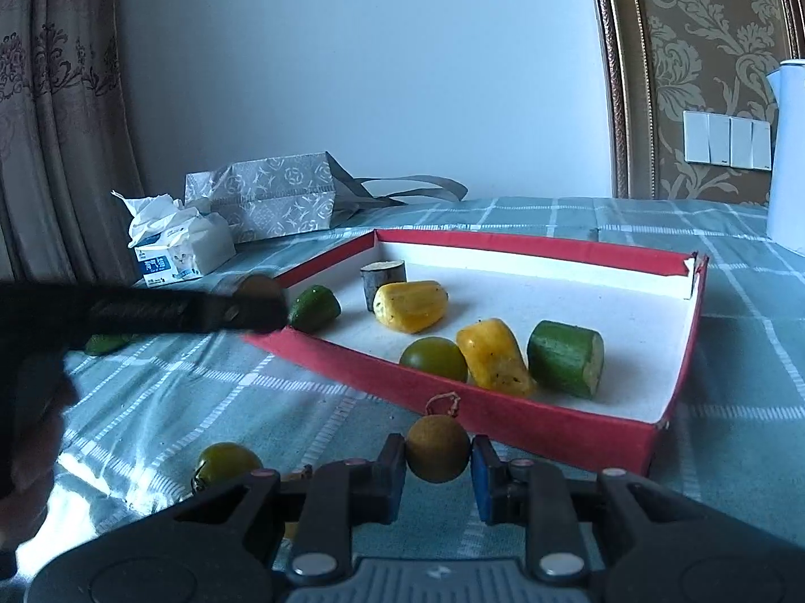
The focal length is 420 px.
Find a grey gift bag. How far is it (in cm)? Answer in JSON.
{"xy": [275, 196], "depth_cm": 58.5}
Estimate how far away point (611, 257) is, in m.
0.30
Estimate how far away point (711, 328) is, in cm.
24.8
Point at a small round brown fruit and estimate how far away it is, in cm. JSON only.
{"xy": [439, 446], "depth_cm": 12.4}
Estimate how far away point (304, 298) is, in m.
0.30
